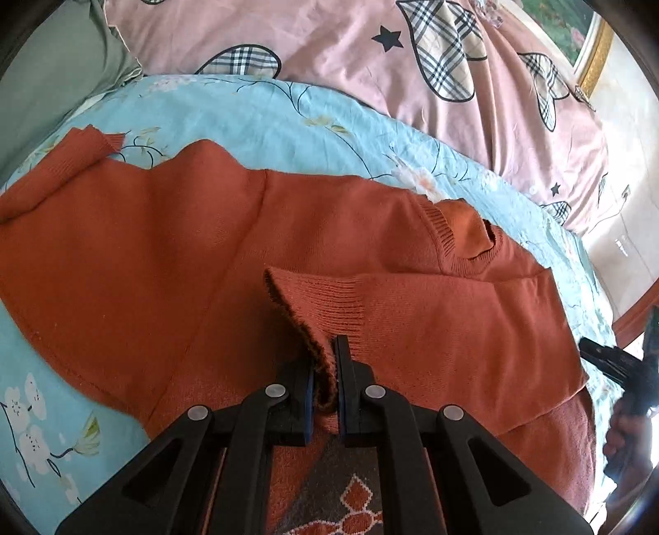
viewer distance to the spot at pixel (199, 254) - 13.5 centimeters
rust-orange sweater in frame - yes
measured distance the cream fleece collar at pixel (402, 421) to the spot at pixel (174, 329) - not in the image
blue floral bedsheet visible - yes
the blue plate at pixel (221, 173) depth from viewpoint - not found
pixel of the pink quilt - (412, 66)
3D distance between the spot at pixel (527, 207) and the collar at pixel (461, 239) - 39.5 centimeters
